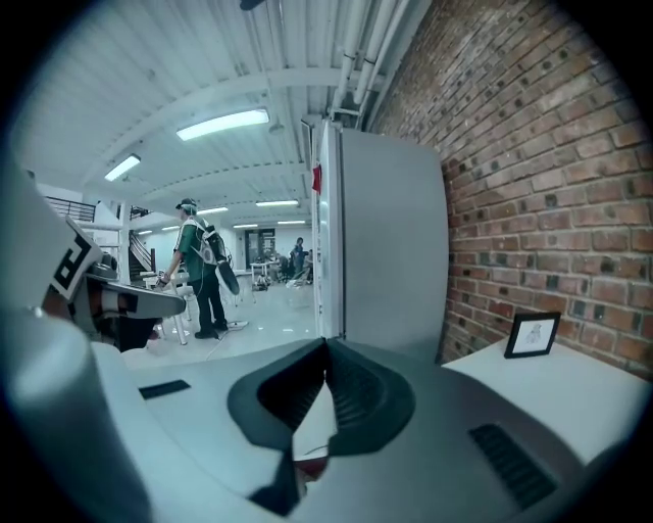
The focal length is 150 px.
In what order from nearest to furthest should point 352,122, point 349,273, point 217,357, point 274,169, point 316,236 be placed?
point 349,273 → point 316,236 → point 217,357 → point 352,122 → point 274,169

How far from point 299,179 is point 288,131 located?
1.294m

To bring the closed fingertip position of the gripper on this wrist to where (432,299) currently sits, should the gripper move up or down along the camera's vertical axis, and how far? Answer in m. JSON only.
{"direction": "down", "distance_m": 0.100}

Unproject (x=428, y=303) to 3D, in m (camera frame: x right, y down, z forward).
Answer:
(0.431, 0.169, 0.593)

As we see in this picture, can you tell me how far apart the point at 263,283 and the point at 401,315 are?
384.0cm

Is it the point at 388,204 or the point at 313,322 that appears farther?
the point at 313,322

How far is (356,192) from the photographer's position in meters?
0.518

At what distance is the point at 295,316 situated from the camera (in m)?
2.402

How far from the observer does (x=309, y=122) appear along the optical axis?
1519 millimetres

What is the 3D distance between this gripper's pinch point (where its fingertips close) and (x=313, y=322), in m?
2.219

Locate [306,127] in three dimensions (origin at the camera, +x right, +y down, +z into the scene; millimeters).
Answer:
(-281, -1755, 1571)

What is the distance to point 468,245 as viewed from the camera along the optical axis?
53.5 centimetres

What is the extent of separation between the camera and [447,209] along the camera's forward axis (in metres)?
0.639

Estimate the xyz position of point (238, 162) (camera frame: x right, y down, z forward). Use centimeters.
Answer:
(-183.9, -207.5, 253.7)

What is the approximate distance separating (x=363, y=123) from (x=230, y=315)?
11.548 ft

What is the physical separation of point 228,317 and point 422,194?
2912 millimetres

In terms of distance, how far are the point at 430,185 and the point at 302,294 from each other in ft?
11.253

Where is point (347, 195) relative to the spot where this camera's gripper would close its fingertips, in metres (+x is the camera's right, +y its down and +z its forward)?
(0.073, -0.297, 0.408)

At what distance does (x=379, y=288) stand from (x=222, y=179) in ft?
12.787

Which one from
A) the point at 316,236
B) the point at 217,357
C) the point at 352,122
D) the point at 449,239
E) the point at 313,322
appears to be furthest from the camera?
the point at 313,322

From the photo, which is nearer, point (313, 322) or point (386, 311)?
point (386, 311)

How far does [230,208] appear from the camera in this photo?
3.608 m

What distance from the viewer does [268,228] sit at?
375.8 centimetres

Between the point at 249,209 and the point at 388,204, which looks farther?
the point at 249,209

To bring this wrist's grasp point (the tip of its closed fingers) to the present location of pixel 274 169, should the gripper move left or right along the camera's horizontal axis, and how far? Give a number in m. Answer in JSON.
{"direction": "left", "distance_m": 1.120}

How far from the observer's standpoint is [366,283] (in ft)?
1.785

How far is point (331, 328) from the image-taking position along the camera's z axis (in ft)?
1.758
